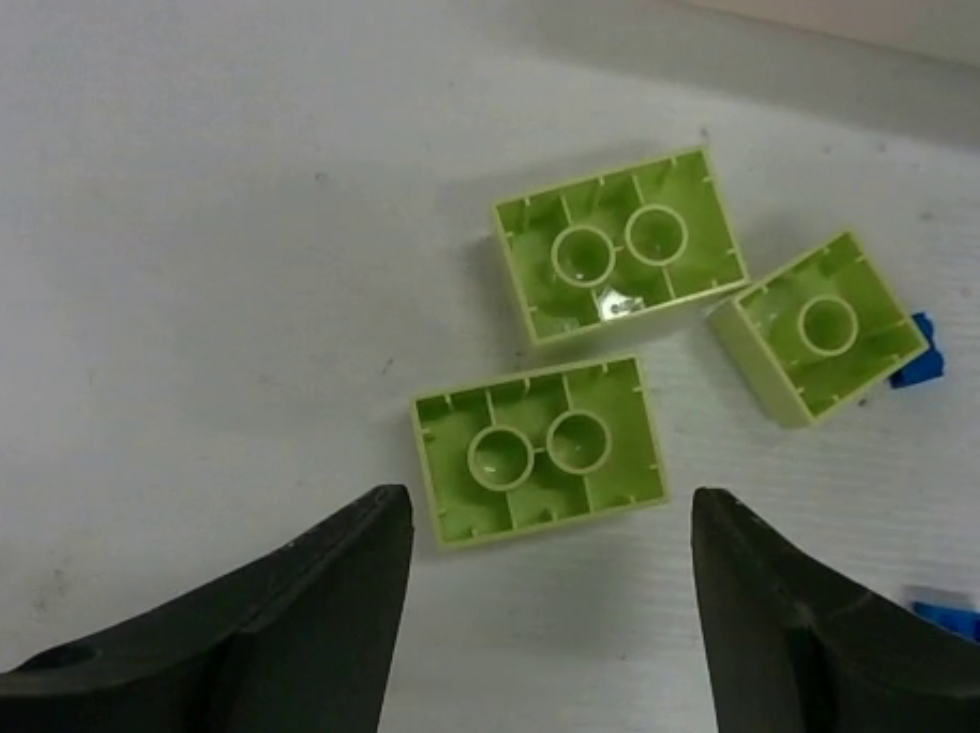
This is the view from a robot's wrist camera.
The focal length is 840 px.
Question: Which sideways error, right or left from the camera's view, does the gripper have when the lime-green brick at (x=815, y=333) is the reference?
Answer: Left.

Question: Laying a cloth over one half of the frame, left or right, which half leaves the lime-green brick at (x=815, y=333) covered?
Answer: Right.

